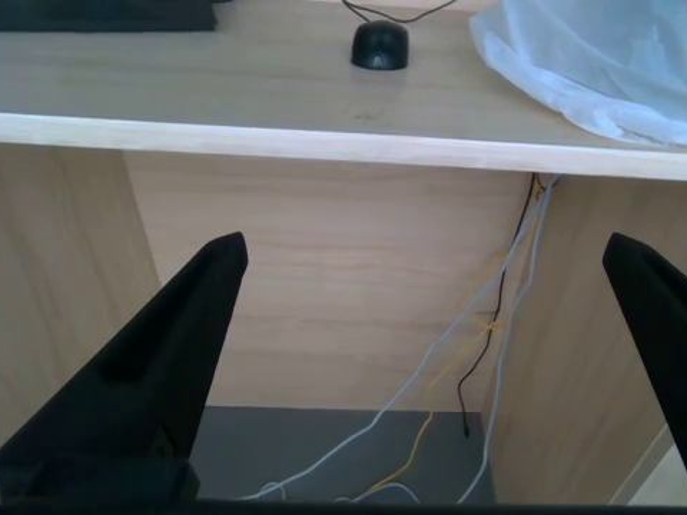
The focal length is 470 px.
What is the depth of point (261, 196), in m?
0.85
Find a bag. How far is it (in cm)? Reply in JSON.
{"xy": [686, 72], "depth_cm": 27.2}
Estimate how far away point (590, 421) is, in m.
0.68
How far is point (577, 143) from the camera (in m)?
0.30
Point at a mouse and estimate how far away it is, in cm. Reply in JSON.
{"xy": [381, 36], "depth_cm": 40.1}
